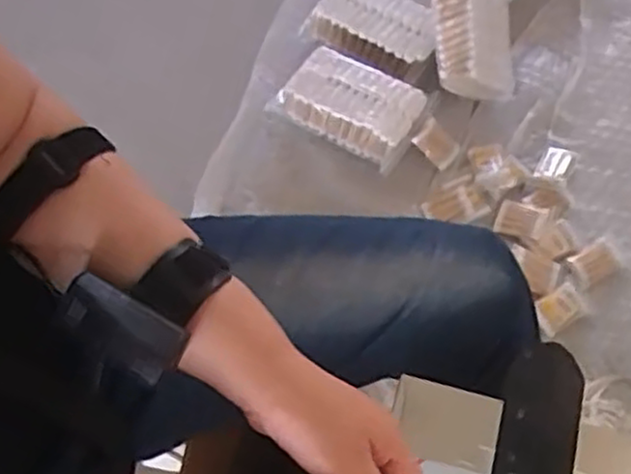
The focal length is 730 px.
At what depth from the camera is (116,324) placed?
383mm

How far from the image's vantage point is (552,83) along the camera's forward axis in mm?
1211

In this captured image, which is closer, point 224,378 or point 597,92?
point 224,378

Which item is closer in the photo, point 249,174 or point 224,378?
point 224,378

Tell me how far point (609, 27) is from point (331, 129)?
0.542 metres

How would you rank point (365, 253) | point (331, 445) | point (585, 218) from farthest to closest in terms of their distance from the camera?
point (585, 218), point (365, 253), point (331, 445)

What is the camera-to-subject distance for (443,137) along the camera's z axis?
3.701 ft

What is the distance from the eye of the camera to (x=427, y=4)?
46.74 inches

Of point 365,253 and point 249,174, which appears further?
point 249,174

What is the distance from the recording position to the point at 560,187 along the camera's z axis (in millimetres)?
1116

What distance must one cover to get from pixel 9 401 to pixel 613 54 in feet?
3.743

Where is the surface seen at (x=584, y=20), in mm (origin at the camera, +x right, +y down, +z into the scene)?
(473, -380, 1285)

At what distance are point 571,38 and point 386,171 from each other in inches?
18.84

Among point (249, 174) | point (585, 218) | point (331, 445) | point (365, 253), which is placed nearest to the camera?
point (331, 445)

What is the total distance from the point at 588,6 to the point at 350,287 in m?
0.975

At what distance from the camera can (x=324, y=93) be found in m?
1.137

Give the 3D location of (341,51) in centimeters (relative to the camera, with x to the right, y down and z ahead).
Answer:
(4.3, -30.0, 119.2)

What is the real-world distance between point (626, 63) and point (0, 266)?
110.3 centimetres

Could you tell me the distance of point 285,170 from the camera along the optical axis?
3.974ft

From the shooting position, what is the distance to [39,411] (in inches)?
17.16

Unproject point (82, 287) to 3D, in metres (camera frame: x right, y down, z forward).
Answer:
(-0.124, 0.027, 0.390)

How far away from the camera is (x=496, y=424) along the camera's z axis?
0.564 metres

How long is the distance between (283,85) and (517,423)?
29.55 inches
